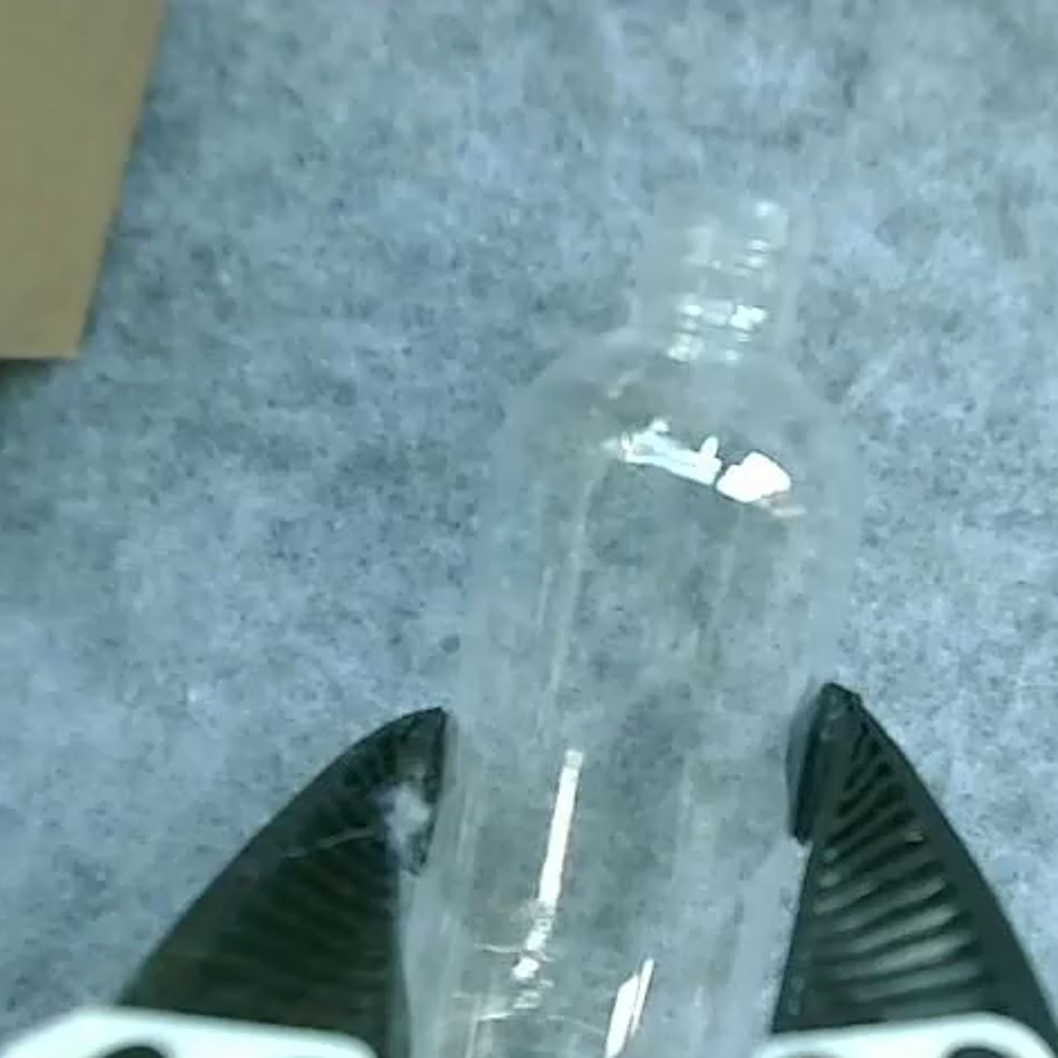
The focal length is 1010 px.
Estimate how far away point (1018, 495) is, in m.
0.14
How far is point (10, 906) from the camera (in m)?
0.13
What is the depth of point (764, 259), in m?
0.13
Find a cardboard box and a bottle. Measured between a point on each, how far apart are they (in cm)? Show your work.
Cardboard box: at (21, 90), depth: about 9.0 cm
Bottle: at (654, 594), depth: about 12.6 cm
Gap in the image plane: about 7.3 cm
Depth gap = 12.6 - 9.0 = 3.6 cm
Distance = sqrt(gap in the image plane^2 + depth gap^2) = sqrt(7.3^2 + 3.6^2) = 8.1 cm
